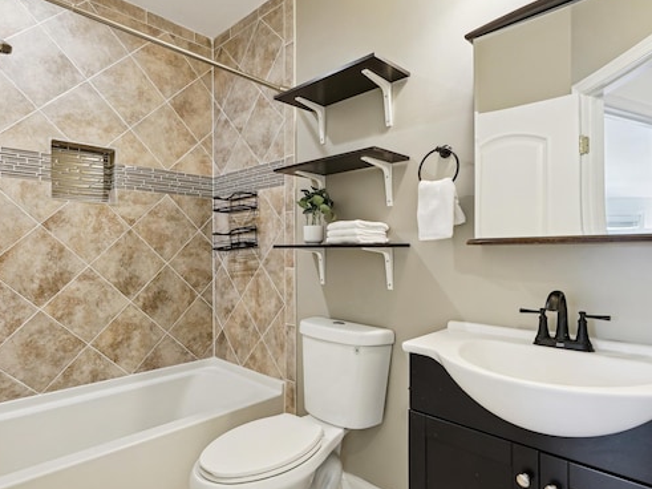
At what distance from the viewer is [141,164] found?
2.47 meters

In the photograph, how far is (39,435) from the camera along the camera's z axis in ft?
6.70

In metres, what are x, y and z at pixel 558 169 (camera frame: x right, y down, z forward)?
(0.75, -0.24, 1.28)

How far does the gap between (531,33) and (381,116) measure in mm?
671

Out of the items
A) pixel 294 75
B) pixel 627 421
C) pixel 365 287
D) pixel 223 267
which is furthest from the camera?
pixel 223 267

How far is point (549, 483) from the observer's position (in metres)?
1.01

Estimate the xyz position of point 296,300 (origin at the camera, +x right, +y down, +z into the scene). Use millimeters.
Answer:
(-158, 312, 2218)

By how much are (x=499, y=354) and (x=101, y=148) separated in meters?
2.32

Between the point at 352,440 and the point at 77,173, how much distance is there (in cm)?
207

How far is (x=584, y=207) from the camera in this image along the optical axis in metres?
1.22

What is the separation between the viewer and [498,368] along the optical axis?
1.29 m

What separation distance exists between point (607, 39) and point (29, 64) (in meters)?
2.55

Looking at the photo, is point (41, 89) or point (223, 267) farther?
point (223, 267)

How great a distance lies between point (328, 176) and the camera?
6.79 feet

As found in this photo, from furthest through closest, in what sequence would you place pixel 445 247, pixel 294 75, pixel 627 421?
pixel 294 75 → pixel 445 247 → pixel 627 421

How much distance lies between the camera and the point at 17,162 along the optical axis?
2.05m

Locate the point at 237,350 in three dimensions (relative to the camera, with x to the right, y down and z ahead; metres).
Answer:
(-0.57, 0.69, 2.61)

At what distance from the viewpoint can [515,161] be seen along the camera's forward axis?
4.49 ft

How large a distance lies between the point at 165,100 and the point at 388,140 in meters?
1.58

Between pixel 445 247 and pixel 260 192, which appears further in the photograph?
pixel 260 192

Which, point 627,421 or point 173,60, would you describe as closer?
point 627,421

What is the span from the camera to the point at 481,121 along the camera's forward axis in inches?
57.2

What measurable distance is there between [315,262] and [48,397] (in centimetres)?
156
